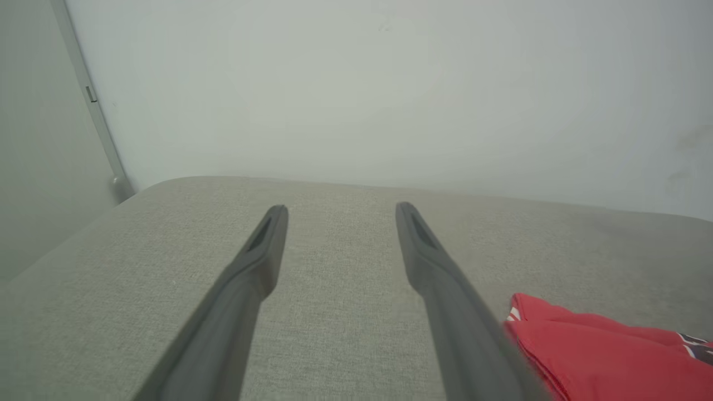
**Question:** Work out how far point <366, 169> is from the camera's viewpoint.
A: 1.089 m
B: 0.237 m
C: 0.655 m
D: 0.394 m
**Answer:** C

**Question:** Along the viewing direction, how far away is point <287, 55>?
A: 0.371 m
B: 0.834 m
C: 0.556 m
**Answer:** C

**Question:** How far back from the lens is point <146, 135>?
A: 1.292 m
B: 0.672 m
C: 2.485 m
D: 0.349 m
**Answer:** B

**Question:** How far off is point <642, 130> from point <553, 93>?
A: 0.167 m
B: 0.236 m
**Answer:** B

